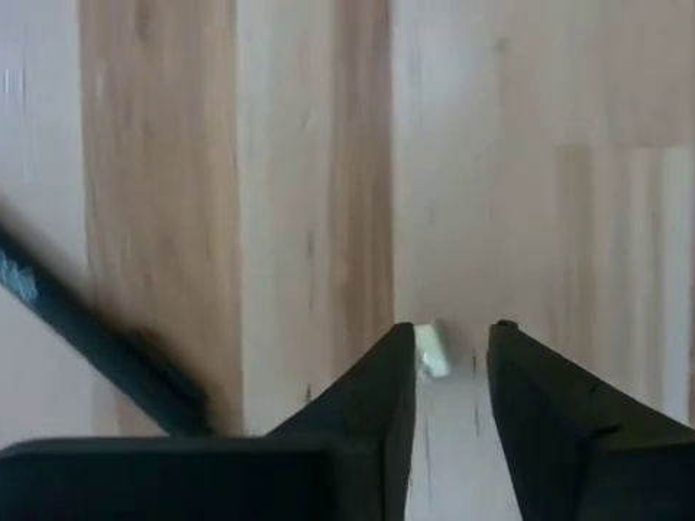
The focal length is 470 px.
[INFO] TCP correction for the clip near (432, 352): 0.2 inches left, 0.5 inches down.
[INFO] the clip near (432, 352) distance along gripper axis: 0.8 inches.
